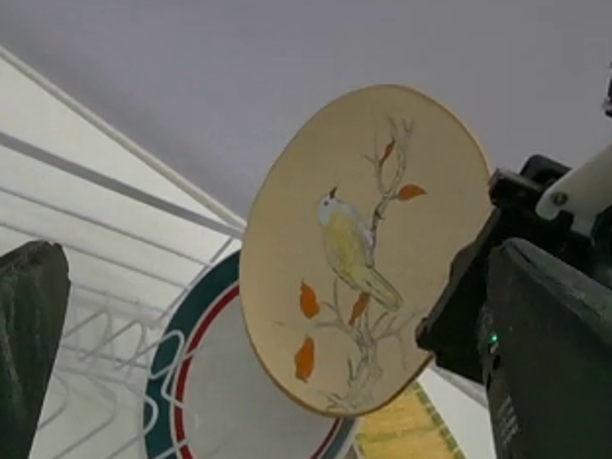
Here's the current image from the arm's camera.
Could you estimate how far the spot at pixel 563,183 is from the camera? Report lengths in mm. 288 mm
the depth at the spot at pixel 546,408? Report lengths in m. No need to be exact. 0.12 m
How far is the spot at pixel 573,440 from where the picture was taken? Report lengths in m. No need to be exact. 0.11 m
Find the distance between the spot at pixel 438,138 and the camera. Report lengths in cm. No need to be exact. 44 cm
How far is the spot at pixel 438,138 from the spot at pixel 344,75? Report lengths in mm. 338 mm
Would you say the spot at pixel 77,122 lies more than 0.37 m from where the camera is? Yes
